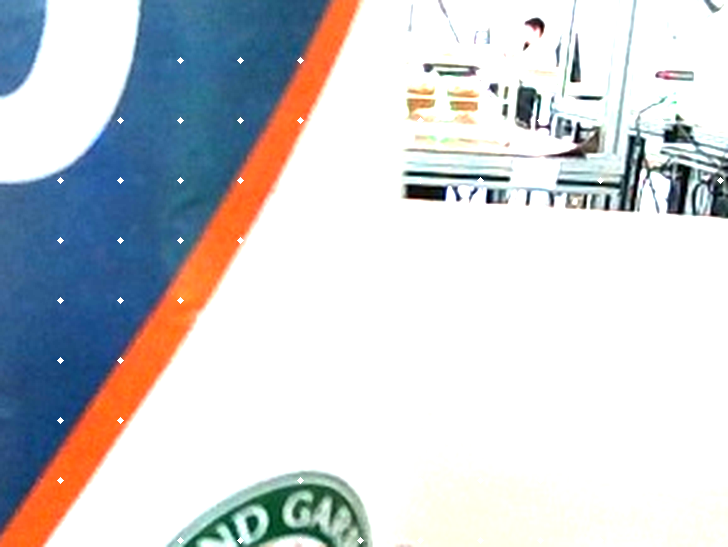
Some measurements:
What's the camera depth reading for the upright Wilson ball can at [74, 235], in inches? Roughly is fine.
3

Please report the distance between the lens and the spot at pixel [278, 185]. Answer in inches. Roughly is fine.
3

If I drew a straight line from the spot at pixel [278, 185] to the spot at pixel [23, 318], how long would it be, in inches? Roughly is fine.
1

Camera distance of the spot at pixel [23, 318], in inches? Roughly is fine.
3

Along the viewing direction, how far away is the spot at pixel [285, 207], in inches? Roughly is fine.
3

